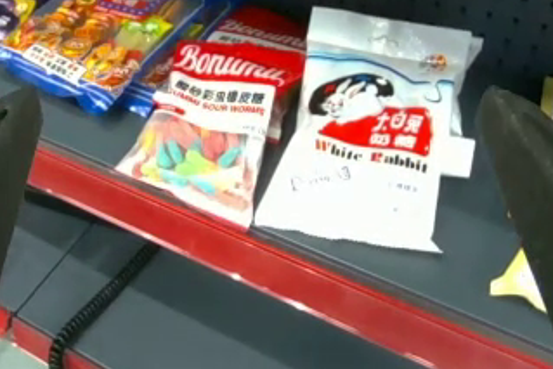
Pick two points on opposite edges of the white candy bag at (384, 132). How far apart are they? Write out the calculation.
Actual size ≈ 14.4 cm
Opposite edges: (297, 118), (472, 146)
Size in the image = √((472 - 297)² + (146 - 118)²) = 177 px
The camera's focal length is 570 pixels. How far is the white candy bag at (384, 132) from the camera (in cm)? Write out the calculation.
Distance from the camera = focal length × actual size / size in the image = 570 × 14.4 / 177 = 46.4 cm
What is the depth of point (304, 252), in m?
0.442
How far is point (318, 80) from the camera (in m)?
0.505
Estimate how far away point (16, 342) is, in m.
0.869
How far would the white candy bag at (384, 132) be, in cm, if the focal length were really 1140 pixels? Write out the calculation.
Distance from the camera = focal length × actual size / size in the image = 1140 × 14.4 / 177 = 92.7 cm
